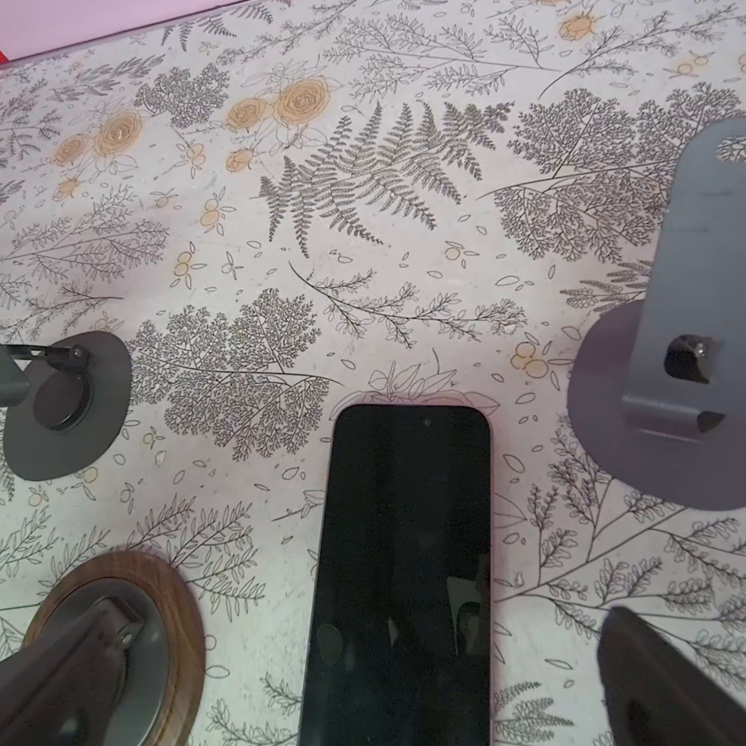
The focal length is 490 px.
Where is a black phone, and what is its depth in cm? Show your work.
Pixel: (393, 734)
Edge pixels: (312, 606), (487, 608)
Apparent size = sqrt((487 - 312)**2 + (608 - 606)**2) = 175 px
Physical size ~ 7.0 cm
Depth = focal length * physical size / apparent size = 490 * 7.0 / 175 = 19.6 cm
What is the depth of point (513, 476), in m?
0.210
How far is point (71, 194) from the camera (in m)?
0.358
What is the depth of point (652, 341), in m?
0.150
